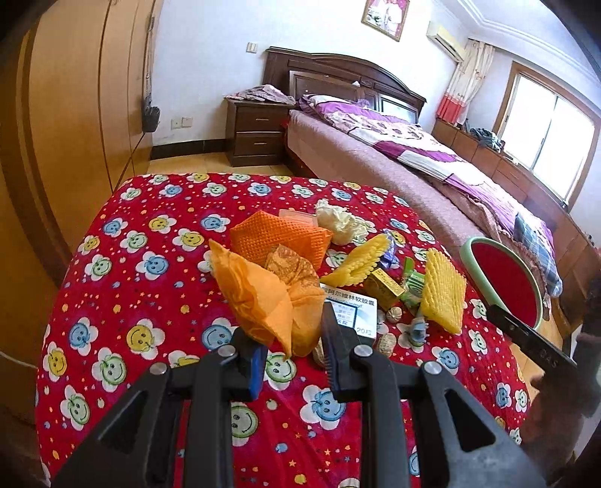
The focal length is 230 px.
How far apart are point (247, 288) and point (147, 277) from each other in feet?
0.60

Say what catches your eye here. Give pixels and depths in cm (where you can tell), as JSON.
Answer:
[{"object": "bed", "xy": [413, 150]}, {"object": "red smiley-print cloth", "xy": [124, 270], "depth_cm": 19.9}, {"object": "orange foam net", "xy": [280, 237]}, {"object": "small yellow box", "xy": [383, 287], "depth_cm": 22.5}, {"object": "bedside cabinet", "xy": [257, 131], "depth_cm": 152.2}, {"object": "crumpled orange wrapper", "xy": [259, 297], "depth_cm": 8.2}]

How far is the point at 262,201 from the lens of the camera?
1.118ft

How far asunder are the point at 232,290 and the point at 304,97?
73.29 inches

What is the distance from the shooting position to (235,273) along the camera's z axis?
0.280 ft

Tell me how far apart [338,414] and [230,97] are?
187.5 cm

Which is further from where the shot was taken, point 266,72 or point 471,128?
point 471,128

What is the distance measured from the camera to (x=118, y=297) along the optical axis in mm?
175

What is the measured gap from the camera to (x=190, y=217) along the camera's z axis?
0.933 feet

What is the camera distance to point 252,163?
66.19 inches

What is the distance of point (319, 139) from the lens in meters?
1.27

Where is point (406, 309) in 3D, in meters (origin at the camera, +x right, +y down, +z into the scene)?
(0.124, 0.070, 0.236)

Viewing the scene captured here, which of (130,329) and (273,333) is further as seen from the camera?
(130,329)

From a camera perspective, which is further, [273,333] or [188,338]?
[188,338]

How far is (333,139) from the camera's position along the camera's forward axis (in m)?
1.19

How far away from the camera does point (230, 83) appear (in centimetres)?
143.5

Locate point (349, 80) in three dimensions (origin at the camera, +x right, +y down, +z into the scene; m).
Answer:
(0.503, -1.612, 1.752)

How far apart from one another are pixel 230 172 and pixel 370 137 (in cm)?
100.2
